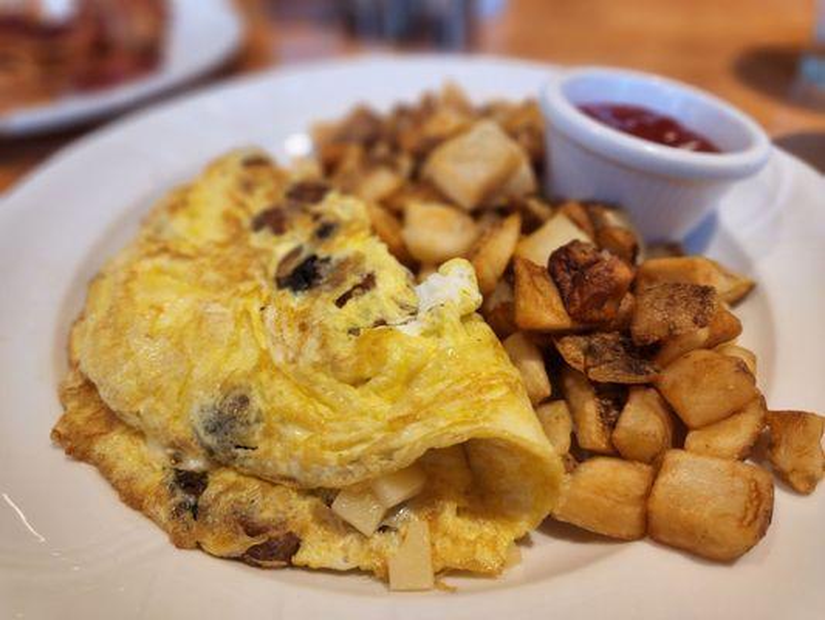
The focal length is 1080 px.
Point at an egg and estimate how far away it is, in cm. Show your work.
Pixel: (299, 383)
Opposite edges: (90, 290), (554, 499)
Apparent size = √((554 − 90)² + (499 − 290)²) = 509 px
Actual size ≈ 14.0 cm
Distance from the camera = focal length × actual size ÷ apparent size = 1080 × 14.0 ÷ 509 = 29.7 cm
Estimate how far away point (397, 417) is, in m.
0.28
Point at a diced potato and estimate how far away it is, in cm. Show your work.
Pixel: (709, 506)
Opposite edges: (649, 499), (771, 512)
Apparent size = √((771 − 649)² + (512 − 499)²) = 123 px
Actual size ≈ 3.2 cm
Distance from the camera = focal length × actual size ÷ apparent size = 1080 × 3.2 ÷ 123 = 28.1 cm
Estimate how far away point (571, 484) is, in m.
0.29
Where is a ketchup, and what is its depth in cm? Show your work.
Pixel: (649, 126)
Opposite edges: (579, 106), (718, 149)
Apparent size = √((718 − 579)² + (149 − 106)²) = 145 px
Actual size ≈ 5.0 cm
Distance from the camera = focal length × actual size ÷ apparent size = 1080 × 5.0 ÷ 145 = 37.2 cm
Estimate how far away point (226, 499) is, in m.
0.29
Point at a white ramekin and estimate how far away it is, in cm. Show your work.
Pixel: (643, 161)
Opposite edges: (547, 124), (753, 174)
Apparent size = √((753 − 547)² + (174 − 124)²) = 212 px
Actual size ≈ 7.1 cm
Distance from the camera = focal length × actual size ÷ apparent size = 1080 × 7.1 ÷ 212 = 36.2 cm
